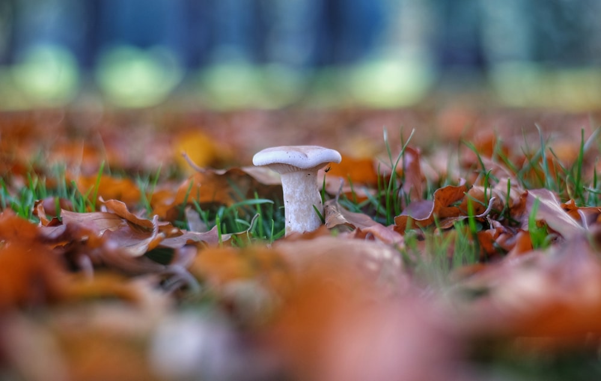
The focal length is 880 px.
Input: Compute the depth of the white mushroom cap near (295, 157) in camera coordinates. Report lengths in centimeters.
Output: About 51.5 centimeters
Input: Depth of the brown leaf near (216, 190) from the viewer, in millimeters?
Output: About 625 millimeters
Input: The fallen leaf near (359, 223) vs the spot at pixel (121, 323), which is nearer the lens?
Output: The spot at pixel (121, 323)
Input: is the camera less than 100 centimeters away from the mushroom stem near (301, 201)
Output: Yes
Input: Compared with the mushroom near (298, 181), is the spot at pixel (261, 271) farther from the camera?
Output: No
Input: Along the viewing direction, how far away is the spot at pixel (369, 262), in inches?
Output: About 17.6 inches
